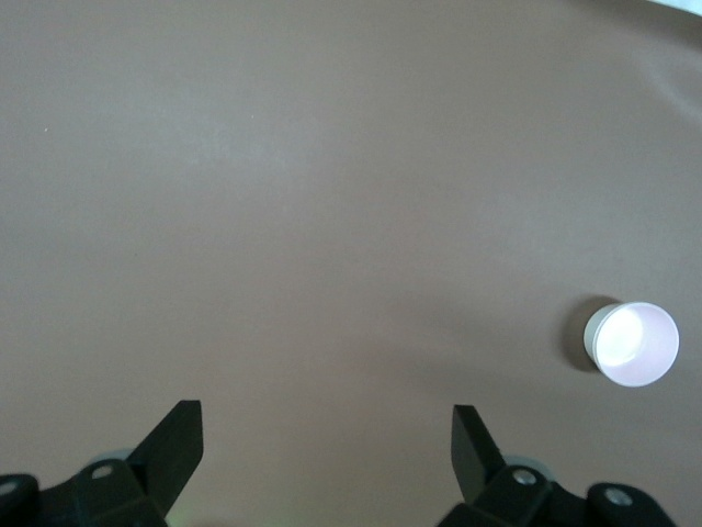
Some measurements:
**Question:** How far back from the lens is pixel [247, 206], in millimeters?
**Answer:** 604 millimeters.

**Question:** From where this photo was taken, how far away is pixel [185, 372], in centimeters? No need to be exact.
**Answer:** 63 centimeters.

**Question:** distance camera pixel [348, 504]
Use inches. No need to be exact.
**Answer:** 26 inches.

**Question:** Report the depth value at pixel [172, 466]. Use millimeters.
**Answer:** 129 millimeters.

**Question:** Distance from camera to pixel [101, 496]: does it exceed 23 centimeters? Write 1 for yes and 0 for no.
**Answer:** 0

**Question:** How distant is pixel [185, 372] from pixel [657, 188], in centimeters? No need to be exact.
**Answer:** 75 centimeters.

